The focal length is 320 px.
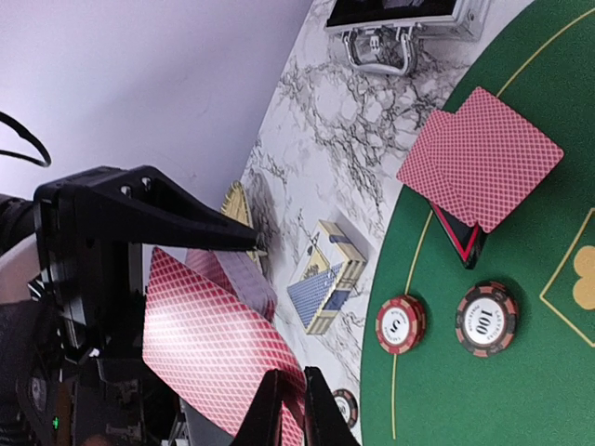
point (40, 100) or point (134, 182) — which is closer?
point (134, 182)

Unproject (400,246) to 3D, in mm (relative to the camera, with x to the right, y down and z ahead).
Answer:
(83, 20, 231)

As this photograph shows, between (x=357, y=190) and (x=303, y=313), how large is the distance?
0.419ft

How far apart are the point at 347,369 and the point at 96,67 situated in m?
0.578

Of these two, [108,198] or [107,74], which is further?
[107,74]

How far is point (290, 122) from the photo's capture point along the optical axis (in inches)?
17.77

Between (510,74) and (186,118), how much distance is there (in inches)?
20.56

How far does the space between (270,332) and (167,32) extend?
537mm

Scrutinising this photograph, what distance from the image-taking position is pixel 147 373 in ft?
0.473

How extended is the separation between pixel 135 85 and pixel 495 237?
564 millimetres

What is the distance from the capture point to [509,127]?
6.04 inches

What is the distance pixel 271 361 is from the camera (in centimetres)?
9.4

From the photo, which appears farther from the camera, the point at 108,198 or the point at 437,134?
the point at 437,134

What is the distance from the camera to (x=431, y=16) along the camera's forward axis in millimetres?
187

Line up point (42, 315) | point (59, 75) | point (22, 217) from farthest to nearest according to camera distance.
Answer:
point (59, 75)
point (22, 217)
point (42, 315)

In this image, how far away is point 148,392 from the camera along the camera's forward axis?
272.4 centimetres

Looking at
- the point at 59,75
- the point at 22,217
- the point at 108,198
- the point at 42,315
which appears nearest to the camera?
the point at 42,315

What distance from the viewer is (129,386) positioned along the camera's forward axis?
2.660m

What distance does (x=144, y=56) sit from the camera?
46.0 centimetres

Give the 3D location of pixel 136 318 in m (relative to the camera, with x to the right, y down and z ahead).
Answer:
(-0.093, 0.059, 0.173)

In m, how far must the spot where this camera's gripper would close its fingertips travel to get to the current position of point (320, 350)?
0.219

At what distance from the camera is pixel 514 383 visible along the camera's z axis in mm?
130

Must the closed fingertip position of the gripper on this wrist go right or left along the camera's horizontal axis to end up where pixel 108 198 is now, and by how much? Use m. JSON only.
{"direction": "left", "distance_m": 0.073}

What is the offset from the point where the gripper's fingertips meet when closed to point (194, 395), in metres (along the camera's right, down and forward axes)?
(-0.040, 0.020, 0.020)

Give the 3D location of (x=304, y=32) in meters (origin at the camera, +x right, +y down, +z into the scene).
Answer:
(0.024, -0.310, 0.465)

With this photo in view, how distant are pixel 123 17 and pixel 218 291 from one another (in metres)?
0.533

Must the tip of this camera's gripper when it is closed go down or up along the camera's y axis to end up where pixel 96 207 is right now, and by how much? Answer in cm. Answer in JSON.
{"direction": "up", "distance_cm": 5.7}
